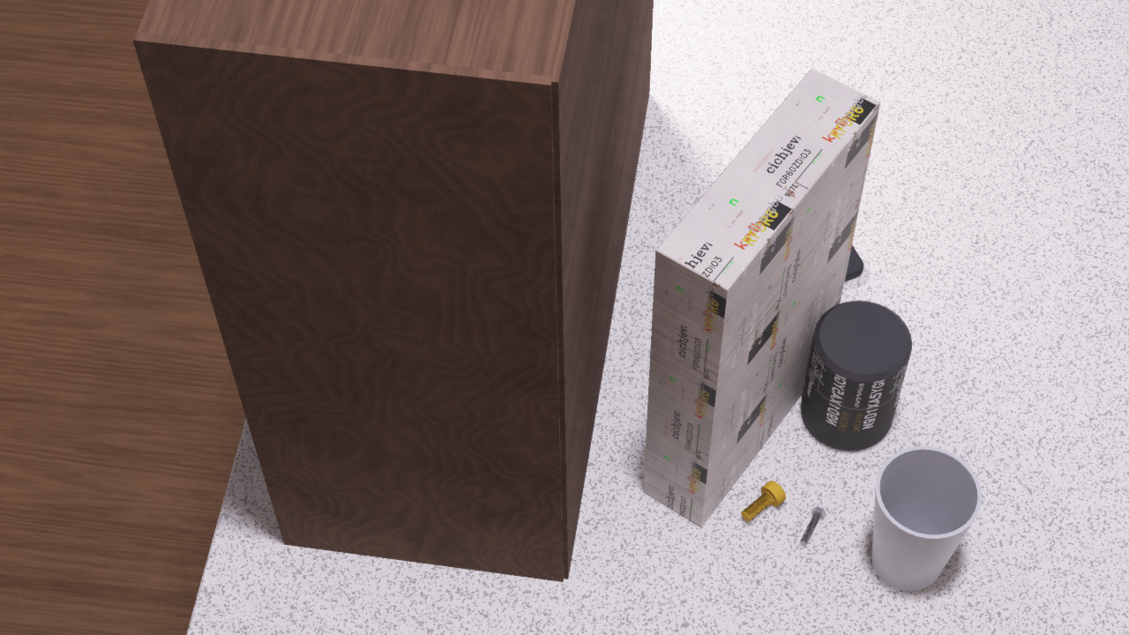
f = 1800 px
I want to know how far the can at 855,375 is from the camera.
1.34 m
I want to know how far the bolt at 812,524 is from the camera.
1.38 m
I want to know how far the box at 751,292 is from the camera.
1.18 m
